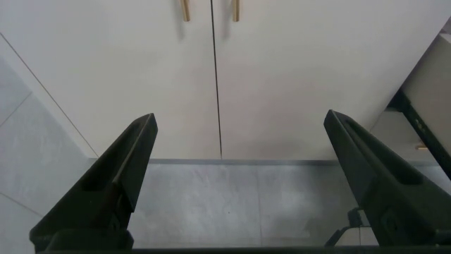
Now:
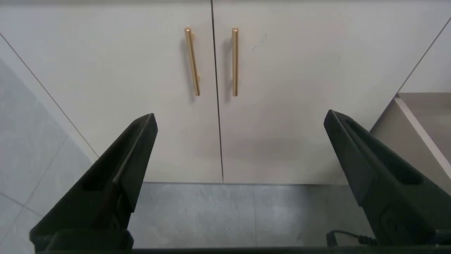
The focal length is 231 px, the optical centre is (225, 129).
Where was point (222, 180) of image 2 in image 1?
[220, 157]
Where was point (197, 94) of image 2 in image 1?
[186, 18]
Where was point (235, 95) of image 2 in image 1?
[234, 19]
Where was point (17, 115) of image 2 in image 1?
out of view
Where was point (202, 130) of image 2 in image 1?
[194, 77]
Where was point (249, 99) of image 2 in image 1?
[253, 28]
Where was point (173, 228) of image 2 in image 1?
[163, 212]
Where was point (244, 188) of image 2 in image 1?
[246, 167]
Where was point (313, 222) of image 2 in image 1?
[326, 205]
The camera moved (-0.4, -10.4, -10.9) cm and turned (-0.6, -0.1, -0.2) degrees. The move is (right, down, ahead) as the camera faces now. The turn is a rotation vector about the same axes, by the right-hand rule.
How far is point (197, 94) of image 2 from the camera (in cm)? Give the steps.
Same point in image 1: (186, 18)
Lens distortion: small
Corrected for the turn = (186, 18) rotated by (0.6, 0.1, 0.2) degrees = (187, 15)
Disparity in y = 15 - 94 = -79 px
Pixels from centre = 15 - 129 = -114 px
Depth = (focal length * move down - pixels from centre * move ahead) / disparity = (231 * (-10.4) - (-114) * (-10.9)) / (-79) = (-2402.4 - 1242.6) / (-79) = -3645 / (-79) = 46.1 cm
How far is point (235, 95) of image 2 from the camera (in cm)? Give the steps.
Same point in image 1: (234, 19)
Lens distortion: small
Corrected for the turn = (234, 19) rotated by (0.6, 0.1, 0.2) degrees = (235, 16)
Disparity in y = 16 - 95 = -79 px
Pixels from centre = 16 - 129 = -113 px
Depth = (focal length * move down - pixels from centre * move ahead) / disparity = (231 * (-10.4) - (-113) * (-10.9)) / (-79) = (-2402.4 - 1231.7) / (-79) = -3634.1 / (-79) = 46.0 cm
